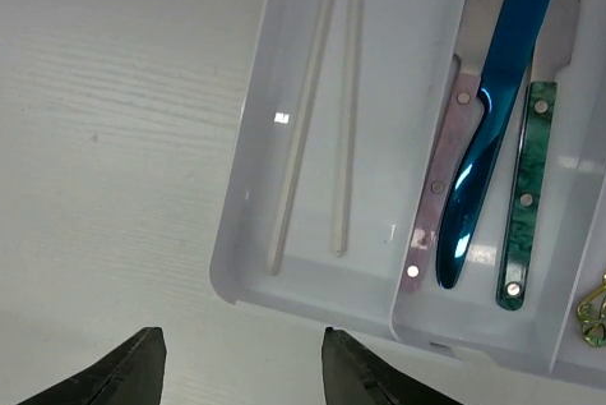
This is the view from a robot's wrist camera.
Q: Rotating the image by a half turn, which half holds the teal-handled knife seen at x=555, y=41, right or left?
A: Left
Q: Suppose the teal-handled knife seen at x=555, y=41 moved straight down the image without any sideways drift. Would it end up in the right half of the frame?
A: Yes
